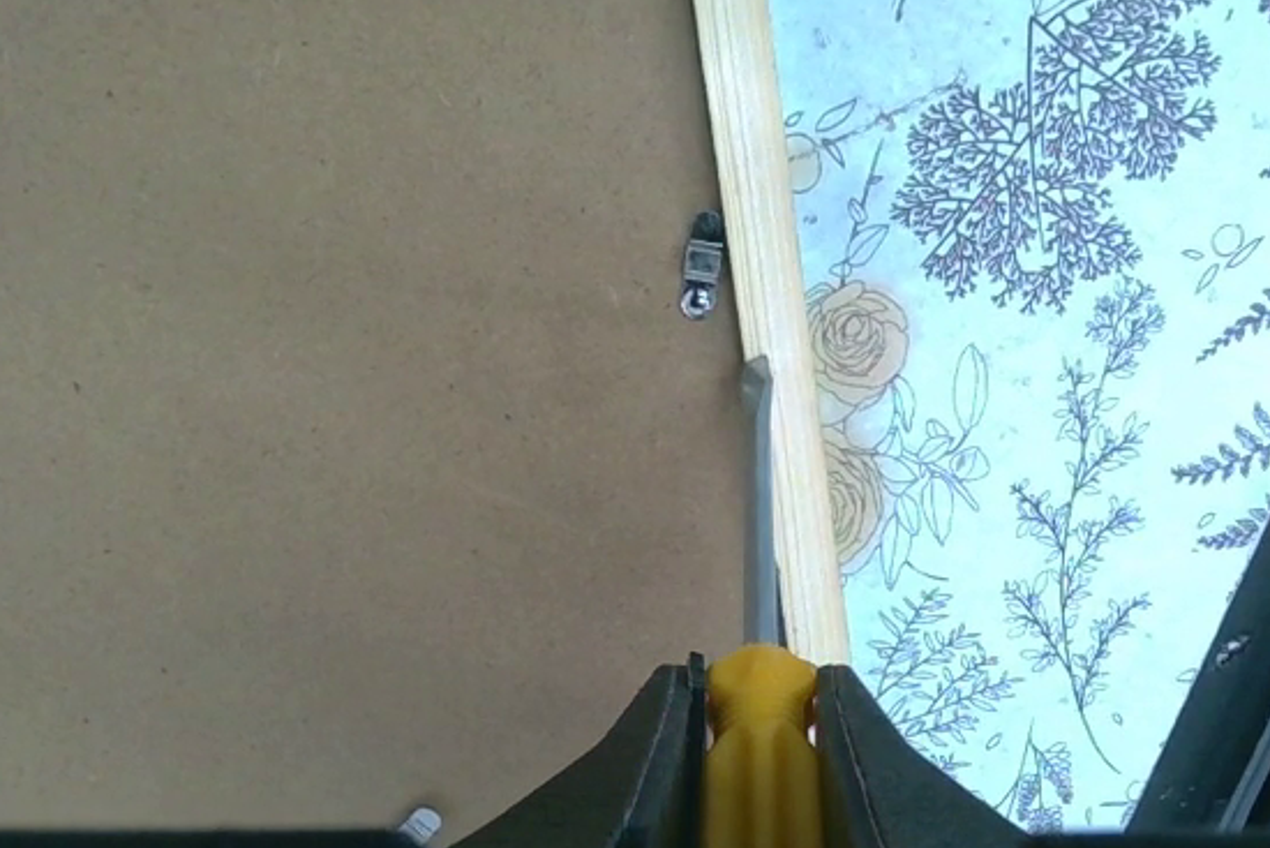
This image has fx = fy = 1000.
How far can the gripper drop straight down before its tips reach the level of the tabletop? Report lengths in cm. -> The tips are 10.0 cm up.
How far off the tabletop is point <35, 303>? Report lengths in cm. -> It's 0.0 cm up.
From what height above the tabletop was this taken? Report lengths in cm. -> It's 23.6 cm up.
